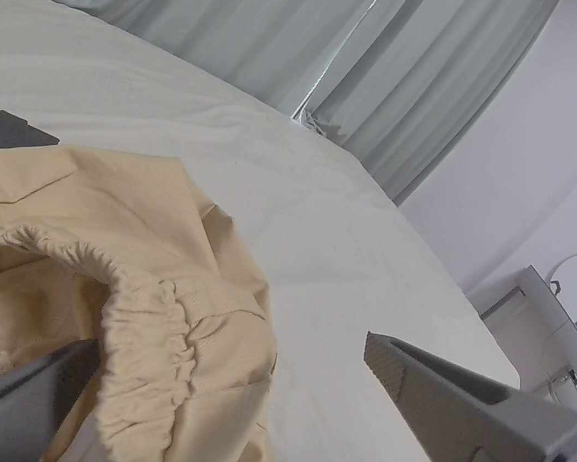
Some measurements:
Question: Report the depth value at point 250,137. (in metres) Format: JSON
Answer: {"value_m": 0.68}

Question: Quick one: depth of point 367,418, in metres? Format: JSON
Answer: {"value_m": 0.31}

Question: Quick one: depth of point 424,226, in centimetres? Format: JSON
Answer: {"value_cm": 217}

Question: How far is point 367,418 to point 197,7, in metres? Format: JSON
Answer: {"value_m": 1.21}

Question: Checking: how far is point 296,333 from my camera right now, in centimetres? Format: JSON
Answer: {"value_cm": 32}

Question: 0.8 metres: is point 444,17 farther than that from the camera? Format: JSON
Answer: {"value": true}

